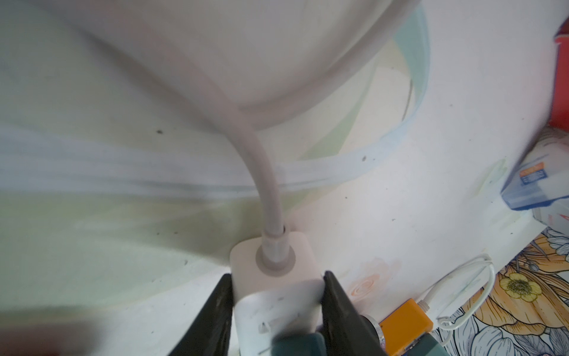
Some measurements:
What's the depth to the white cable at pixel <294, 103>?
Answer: 0.074 m.
